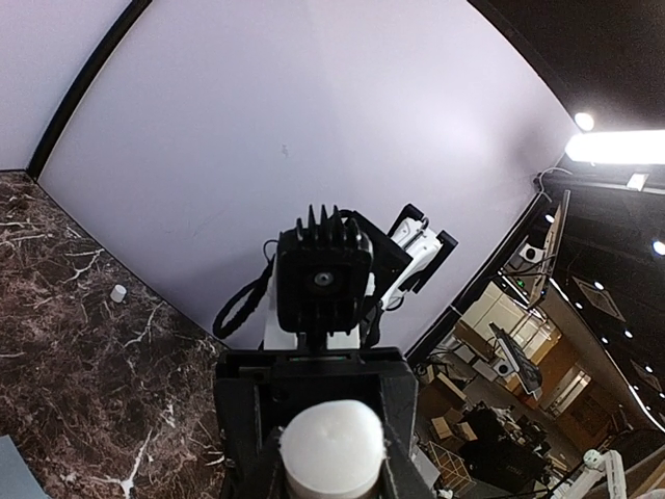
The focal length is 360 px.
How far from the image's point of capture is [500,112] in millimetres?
694

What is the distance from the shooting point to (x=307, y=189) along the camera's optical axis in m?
0.721

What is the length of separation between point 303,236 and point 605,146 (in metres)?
0.644

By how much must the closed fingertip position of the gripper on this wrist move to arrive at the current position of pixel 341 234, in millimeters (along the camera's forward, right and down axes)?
(47, 4, -60)

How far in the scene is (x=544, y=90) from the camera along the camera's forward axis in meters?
0.682

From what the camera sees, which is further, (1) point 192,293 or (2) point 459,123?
(1) point 192,293

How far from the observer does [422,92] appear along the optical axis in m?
0.684

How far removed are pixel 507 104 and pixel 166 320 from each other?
85.7 centimetres

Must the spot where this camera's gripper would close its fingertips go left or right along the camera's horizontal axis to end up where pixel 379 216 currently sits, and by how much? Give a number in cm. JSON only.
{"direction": "right", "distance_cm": 11.4}

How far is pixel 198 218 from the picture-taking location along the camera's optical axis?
0.726m

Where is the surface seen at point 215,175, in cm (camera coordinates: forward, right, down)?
(70.9, -22.5, -15.8)

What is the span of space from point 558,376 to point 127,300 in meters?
5.781

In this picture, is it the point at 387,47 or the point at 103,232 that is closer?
the point at 387,47

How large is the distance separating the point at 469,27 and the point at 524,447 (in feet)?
11.824

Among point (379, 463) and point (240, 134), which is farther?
point (240, 134)

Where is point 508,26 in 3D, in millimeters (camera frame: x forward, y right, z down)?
(2000, 1344, -1632)

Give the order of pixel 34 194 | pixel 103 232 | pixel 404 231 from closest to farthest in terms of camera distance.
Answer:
pixel 404 231 → pixel 34 194 → pixel 103 232

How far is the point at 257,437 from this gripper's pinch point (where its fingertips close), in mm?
56

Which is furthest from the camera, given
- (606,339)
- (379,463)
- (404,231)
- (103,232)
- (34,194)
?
(606,339)

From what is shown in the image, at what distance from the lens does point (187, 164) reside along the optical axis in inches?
27.66

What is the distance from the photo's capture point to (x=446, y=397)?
3.418 m

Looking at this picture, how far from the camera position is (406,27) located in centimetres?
65.2

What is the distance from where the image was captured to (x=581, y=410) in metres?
4.141

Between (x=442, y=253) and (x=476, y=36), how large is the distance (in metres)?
0.538

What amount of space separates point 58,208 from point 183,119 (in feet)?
1.120

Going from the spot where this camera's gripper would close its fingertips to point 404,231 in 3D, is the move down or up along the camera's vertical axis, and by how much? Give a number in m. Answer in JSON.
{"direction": "up", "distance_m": 0.080}

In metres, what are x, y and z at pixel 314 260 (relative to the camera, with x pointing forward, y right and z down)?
(0.139, -0.004, 0.004)
